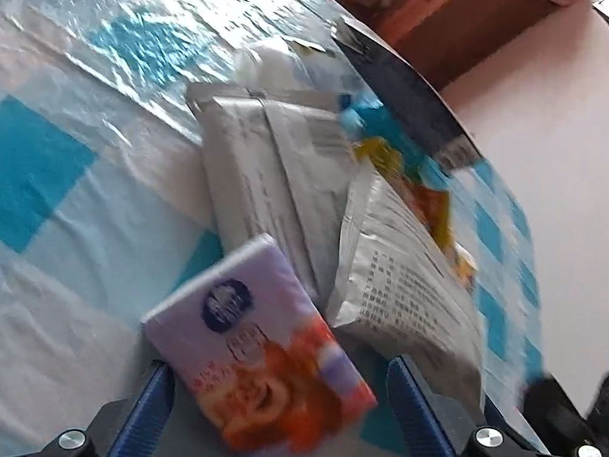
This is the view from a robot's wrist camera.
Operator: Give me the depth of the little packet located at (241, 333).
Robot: about 11.5 cm
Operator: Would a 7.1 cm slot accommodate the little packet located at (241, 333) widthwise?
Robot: yes
